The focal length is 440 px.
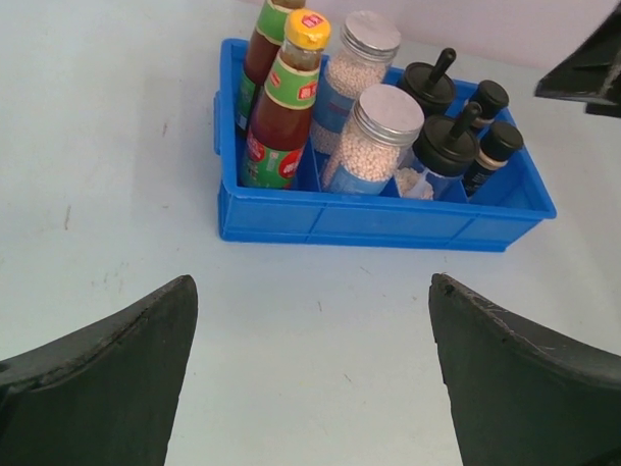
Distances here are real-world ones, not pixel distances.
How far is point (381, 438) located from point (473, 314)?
30.3cm

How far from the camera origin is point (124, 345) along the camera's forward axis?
0.09 meters

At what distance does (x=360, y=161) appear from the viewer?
370 millimetres

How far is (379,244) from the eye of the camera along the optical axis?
1.522 ft

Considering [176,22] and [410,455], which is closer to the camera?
[410,455]

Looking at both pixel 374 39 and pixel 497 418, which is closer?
pixel 497 418

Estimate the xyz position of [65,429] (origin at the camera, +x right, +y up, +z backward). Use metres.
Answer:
(-0.040, -0.032, -0.071)

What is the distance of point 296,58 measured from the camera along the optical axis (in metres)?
0.32

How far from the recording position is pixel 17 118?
425 mm

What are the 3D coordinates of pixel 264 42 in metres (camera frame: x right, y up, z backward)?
(-0.040, 0.169, -0.388)

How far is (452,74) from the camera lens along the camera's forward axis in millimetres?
690

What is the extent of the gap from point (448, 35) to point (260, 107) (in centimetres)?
49.0

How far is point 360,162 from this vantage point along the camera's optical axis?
370 mm

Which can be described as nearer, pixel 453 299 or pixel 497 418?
pixel 497 418

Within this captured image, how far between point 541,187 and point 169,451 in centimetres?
44.1

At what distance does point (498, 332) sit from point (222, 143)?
1.054 feet

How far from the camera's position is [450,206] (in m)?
0.42

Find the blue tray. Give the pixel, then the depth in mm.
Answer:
[372,220], 421 mm
